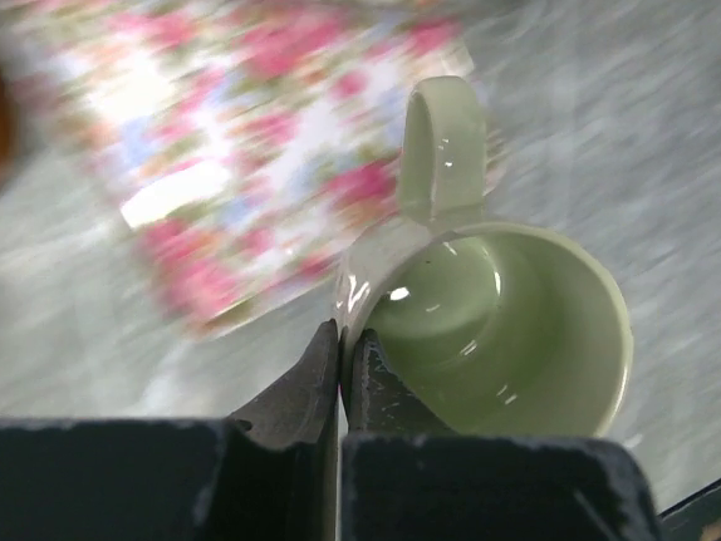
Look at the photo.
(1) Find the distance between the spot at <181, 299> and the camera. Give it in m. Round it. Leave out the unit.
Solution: 0.28
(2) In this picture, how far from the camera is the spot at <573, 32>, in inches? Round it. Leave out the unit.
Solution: 13
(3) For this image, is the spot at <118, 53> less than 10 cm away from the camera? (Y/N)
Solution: N
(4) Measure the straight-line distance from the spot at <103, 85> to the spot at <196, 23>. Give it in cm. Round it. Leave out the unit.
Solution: 6
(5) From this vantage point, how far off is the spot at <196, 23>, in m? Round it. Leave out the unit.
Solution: 0.27
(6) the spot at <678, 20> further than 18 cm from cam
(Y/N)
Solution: Y
